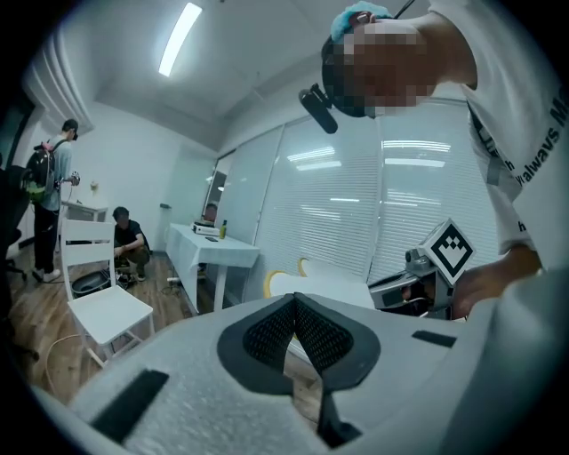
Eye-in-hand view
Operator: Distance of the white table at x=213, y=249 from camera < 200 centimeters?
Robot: Yep
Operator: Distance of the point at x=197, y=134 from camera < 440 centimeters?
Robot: Yep
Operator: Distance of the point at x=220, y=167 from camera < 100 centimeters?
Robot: Nope
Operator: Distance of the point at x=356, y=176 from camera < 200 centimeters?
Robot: Yep
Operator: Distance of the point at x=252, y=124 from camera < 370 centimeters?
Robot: Yep
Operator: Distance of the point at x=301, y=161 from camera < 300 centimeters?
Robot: Yep
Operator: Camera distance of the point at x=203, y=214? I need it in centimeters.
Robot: Approx. 250 centimeters
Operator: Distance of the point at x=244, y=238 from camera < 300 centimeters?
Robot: Yep
